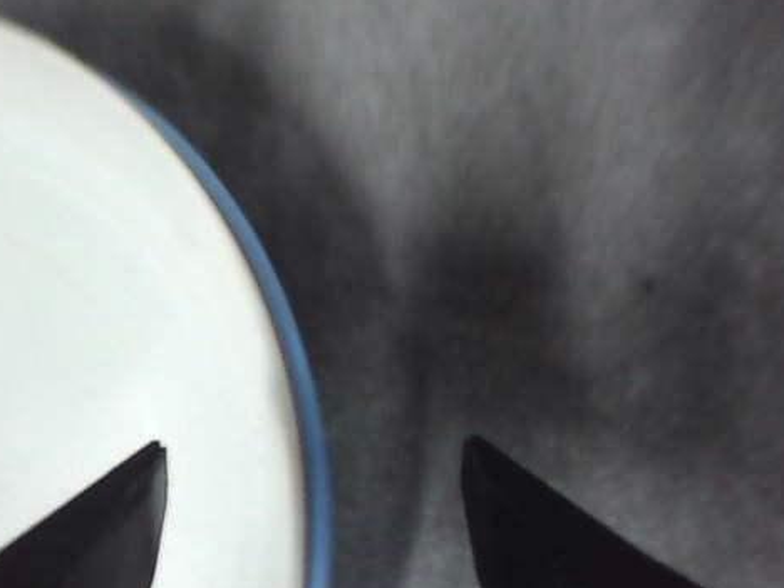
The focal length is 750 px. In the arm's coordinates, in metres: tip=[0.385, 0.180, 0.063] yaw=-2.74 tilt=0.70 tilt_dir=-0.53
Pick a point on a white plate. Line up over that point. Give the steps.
White plate: at (14, 294)
Spot straight below the gripper: (388, 456)
Error right in the image: about -0.088 m
Error up in the image: about 0.035 m
Image right, in the arm's axes = (cos(yaw), sin(yaw)) = (cos(-2.74), sin(-2.74)) = (-0.920, -0.391)
Image up, in the arm's axes = (-sin(yaw), cos(yaw)) = (0.391, -0.920)
Move = error right * image right + error up * image up = -0.088 * (-0.920, -0.391) + 0.035 * (0.391, -0.920) = (0.095, 0.002) m
Goal = tip + move = (0.385, 0.180) + (0.095, 0.002) = (0.480, 0.182) m
Distance to move = sqrt(0.095^2 + 0.002^2) = 0.095 m
Lined up already (within 0.02 m)? 0.095 >= 0.02, so no
